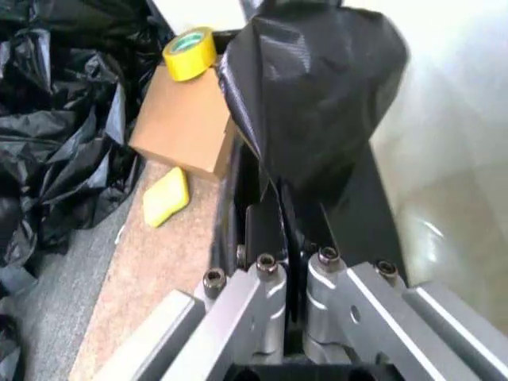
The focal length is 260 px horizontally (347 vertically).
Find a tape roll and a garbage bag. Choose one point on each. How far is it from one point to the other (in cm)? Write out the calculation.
Tape roll: pixel (189, 55), depth ≈ 57.2 cm
Garbage bag: pixel (80, 59), depth ≈ 58.7 cm
Gap across the image ≈ 25.5 cm
Depth gap = 58.7 - 57.2 = 1.5 cm
Straight-line distance = sqrt(gap across the image^2 + depth gap^2) = sqrt(25.5^2 + 1.5^2) = 25.5 cm
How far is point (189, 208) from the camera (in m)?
0.574
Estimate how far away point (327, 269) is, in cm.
8.6
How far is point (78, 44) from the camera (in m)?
0.581
